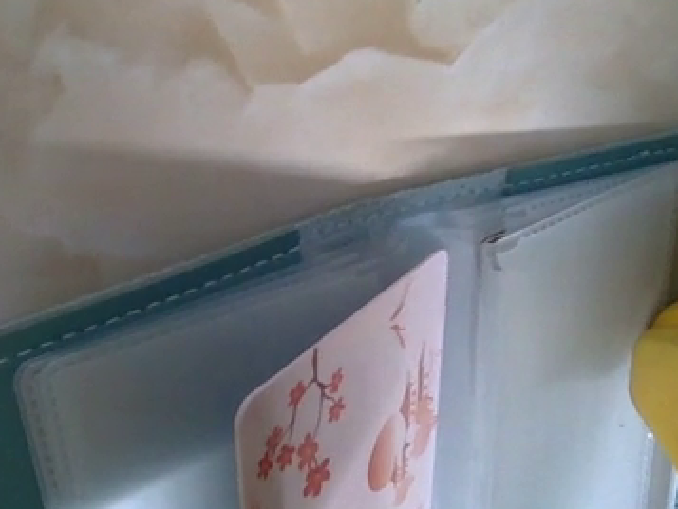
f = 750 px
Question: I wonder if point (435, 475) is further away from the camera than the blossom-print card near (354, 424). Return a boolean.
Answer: True

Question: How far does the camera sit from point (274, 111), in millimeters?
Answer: 113 millimeters.

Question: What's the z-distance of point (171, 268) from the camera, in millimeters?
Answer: 113 millimeters.

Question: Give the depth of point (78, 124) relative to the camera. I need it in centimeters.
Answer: 10.0 centimeters.

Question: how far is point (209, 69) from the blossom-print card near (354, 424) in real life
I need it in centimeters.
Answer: 5.5 centimeters.

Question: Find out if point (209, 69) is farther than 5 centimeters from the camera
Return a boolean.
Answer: True

